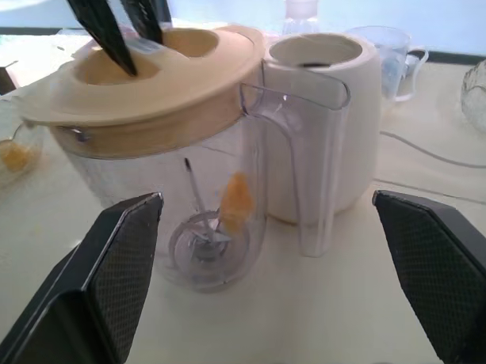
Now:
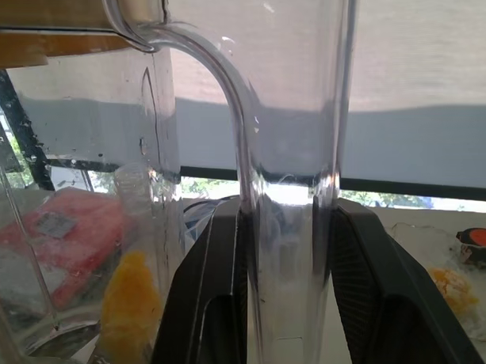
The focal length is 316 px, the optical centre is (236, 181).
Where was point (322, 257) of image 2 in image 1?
on the gripper
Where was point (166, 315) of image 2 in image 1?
on the gripper
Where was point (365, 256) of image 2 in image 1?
on the gripper
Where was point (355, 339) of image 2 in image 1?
on the gripper
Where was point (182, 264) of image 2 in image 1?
on the gripper
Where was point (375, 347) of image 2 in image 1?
on the gripper
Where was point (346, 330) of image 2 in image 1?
on the gripper
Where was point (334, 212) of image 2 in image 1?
on the gripper
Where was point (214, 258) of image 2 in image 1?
on the gripper
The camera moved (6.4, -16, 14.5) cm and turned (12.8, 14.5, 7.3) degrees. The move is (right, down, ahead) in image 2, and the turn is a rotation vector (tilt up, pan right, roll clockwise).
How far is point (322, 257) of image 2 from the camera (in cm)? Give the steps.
Same point in image 1: it moves with the camera, so can't triangulate
Depth ~ 8.8 cm
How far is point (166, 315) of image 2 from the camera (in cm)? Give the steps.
Same point in image 1: it moves with the camera, so can't triangulate
Depth ~ 6.0 cm
